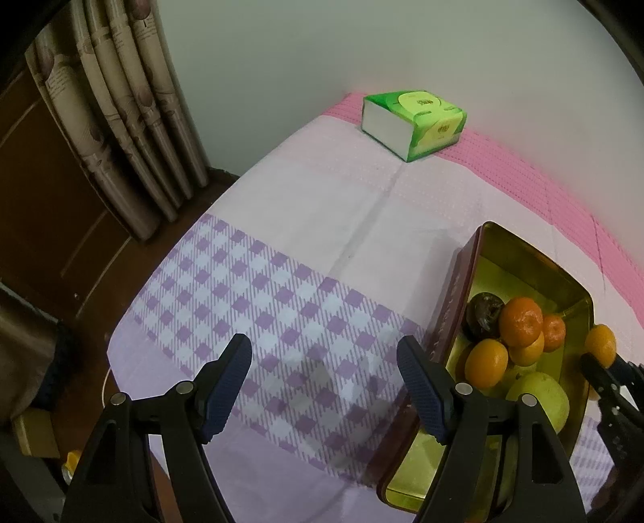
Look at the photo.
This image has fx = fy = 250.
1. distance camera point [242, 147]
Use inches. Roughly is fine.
Roughly 28 inches.
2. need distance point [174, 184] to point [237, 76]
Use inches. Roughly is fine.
Roughly 21 inches.
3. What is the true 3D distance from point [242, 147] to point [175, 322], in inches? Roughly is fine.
Roughly 28 inches.
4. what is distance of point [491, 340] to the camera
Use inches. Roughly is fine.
Roughly 6 inches.
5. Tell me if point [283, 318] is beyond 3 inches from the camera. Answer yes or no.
Yes.
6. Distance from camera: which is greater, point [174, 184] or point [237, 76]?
Point [174, 184].
